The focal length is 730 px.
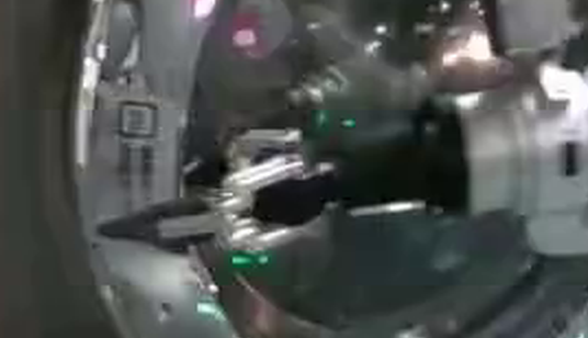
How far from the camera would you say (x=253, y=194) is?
388 mm

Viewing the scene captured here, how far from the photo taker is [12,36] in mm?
496

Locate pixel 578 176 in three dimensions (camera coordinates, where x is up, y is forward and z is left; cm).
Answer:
(-0.5, 39.6, -13.7)

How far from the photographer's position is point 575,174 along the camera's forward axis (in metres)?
0.396

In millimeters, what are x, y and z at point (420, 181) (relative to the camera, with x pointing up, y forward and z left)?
(-7, 409, -64)

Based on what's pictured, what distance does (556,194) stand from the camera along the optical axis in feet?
1.304

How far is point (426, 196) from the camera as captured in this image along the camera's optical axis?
1.345ft

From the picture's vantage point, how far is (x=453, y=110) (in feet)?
1.315

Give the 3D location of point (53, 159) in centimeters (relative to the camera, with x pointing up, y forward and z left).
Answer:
(0.8, 51.8, 17.8)

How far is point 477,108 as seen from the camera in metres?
0.400

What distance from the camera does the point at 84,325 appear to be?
55.4 cm

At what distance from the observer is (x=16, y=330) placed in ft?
1.803
